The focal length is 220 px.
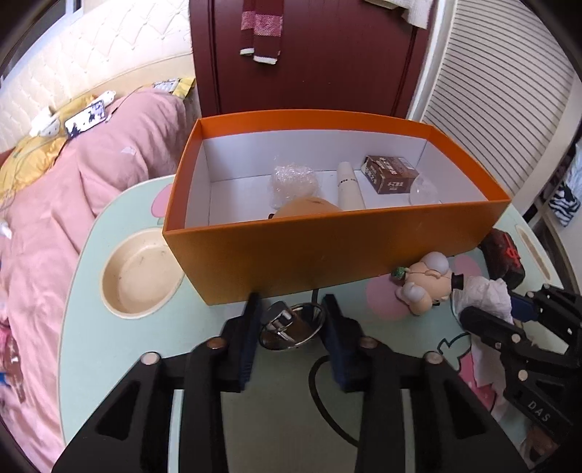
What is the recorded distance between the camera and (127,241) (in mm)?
152

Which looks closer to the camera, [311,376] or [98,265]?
[311,376]

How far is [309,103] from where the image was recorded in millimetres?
677

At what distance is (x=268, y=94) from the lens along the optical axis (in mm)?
630

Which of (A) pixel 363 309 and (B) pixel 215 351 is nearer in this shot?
(B) pixel 215 351

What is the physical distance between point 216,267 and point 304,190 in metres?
0.088

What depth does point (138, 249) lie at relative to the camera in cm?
15.8

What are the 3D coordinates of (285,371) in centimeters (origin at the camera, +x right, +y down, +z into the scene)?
(-0.2, 6.6, 10.4)

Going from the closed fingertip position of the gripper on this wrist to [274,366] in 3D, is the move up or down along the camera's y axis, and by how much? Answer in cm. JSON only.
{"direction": "down", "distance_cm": 3.0}

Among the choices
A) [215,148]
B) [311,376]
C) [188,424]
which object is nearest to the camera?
[188,424]

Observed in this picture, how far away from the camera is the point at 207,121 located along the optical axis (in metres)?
0.149

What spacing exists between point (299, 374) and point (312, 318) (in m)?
0.032

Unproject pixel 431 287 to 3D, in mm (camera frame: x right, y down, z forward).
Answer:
(83, 25, 110)

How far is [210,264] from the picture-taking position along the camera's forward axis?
93 mm

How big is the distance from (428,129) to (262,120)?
0.174 metres

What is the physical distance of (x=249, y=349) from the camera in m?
0.083

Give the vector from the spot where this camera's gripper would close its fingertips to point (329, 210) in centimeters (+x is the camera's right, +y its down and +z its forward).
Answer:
(2.6, -5.6, 0.9)

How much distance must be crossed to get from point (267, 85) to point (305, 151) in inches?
24.25

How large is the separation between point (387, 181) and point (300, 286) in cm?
13.0

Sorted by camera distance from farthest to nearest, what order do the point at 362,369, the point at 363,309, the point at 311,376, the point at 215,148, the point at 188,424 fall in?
the point at 215,148 → the point at 363,309 → the point at 311,376 → the point at 362,369 → the point at 188,424

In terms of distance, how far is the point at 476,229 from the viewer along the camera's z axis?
0.128m

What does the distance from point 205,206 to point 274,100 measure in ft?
2.230

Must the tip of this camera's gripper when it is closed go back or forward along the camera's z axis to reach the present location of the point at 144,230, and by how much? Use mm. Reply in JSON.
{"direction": "forward", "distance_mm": 30}

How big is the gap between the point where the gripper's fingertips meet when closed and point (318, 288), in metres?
0.020

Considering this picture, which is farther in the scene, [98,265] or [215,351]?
[98,265]

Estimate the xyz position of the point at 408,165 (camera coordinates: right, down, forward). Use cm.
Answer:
(12.5, -8.3, 20.1)

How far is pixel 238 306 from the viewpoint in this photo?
127 millimetres
